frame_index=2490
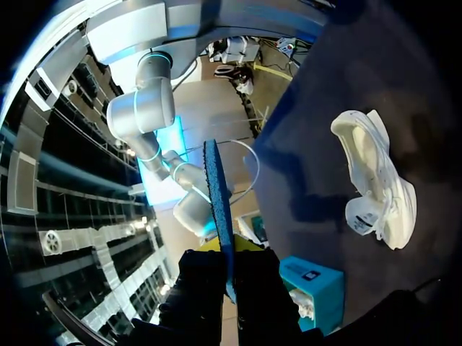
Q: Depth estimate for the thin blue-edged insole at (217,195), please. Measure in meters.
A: 0.08 metres.
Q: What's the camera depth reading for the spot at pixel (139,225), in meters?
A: 5.13 metres.
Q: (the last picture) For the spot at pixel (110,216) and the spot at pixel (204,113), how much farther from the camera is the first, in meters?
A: 1.43 metres.
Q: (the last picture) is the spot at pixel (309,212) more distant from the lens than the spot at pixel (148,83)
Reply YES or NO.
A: YES.
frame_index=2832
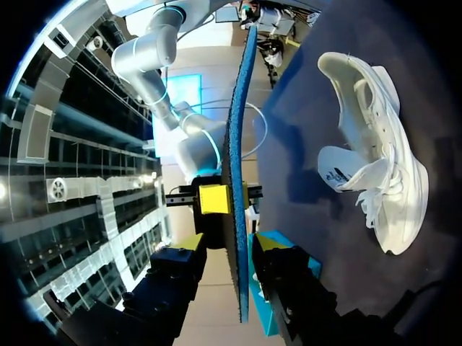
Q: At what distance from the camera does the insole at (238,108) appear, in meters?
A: 0.08 metres.
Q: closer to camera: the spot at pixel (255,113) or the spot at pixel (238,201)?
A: The spot at pixel (238,201).
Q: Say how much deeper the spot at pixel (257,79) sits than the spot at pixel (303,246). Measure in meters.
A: 1.71 metres.
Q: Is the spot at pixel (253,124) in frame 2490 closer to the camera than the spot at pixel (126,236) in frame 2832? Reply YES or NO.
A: YES.
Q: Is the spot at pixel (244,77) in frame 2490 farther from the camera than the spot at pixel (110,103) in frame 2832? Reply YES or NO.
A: NO.
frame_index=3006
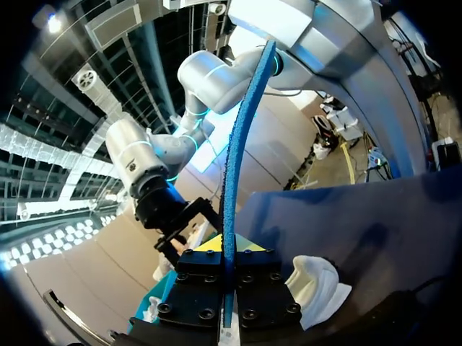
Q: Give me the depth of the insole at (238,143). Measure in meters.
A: 0.08 metres.
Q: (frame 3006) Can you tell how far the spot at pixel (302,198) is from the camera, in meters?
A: 0.50 metres.
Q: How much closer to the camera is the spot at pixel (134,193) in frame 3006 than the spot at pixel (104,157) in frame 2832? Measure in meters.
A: 3.05 metres.
